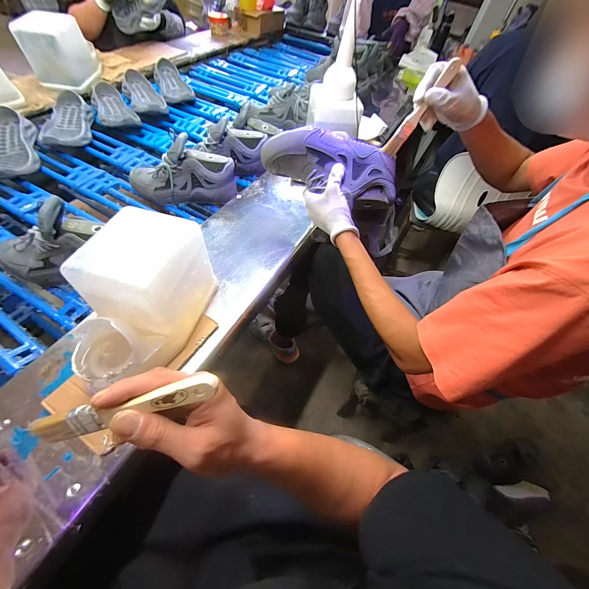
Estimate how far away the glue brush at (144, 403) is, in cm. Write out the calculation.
Edge pixels: (34, 435), (219, 382)
Actual size parallel to the image plane ≈ 16.2 cm
Size in the image = √((219 - 34)² + (435 - 382)²) = 192 px
Focal length ≈ 270 px
Distance = focal length × actual size / size in the image = 270 × 16.2 / 192 = 22.8 cm
